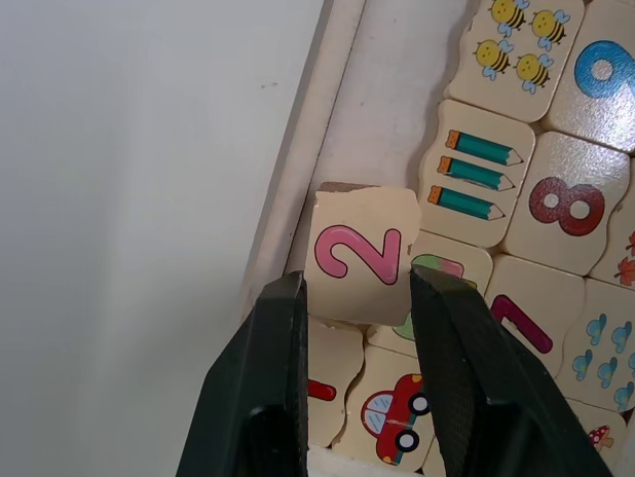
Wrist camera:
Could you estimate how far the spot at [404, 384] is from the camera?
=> Approximately 116 millimeters.
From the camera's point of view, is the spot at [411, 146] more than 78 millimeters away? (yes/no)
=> Yes.
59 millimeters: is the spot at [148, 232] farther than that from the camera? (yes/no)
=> Yes.
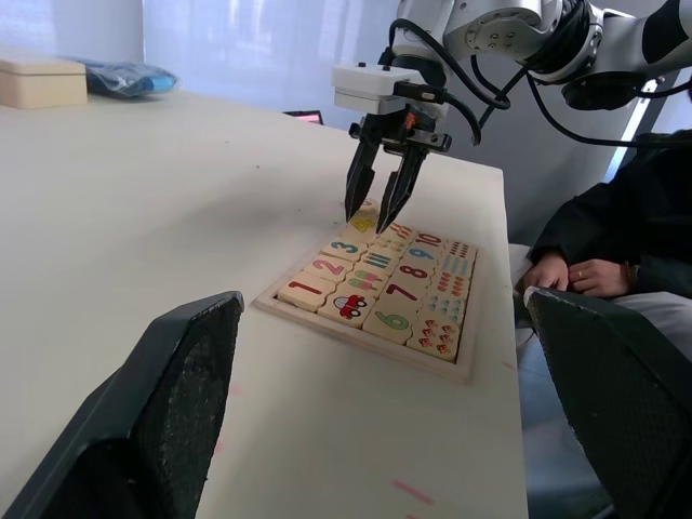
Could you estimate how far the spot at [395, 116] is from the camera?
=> Approximately 342 millimeters.
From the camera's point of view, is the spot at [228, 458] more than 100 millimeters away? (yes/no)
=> Yes.
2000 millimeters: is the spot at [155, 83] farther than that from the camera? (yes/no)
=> No.
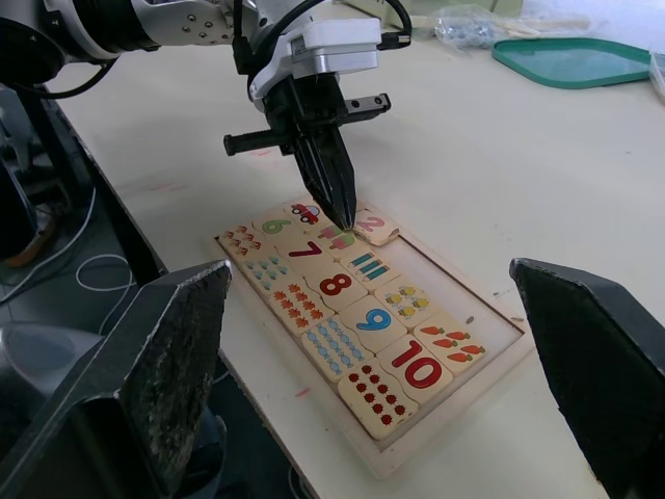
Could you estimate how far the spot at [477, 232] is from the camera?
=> Approximately 305 millimeters.
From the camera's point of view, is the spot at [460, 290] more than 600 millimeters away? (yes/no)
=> No.
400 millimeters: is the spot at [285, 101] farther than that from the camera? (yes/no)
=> No.
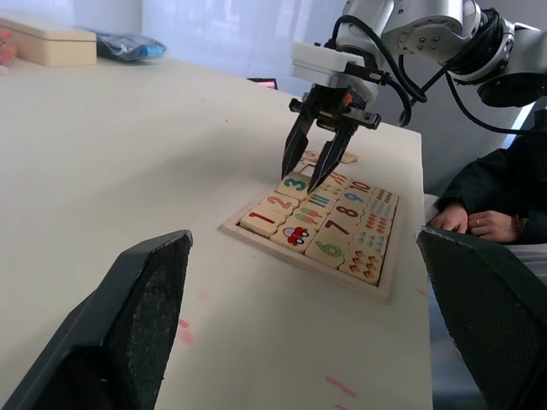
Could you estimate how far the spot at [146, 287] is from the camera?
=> Approximately 68 millimeters.
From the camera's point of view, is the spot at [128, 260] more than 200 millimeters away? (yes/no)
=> No.
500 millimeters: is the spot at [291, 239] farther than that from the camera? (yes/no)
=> No.
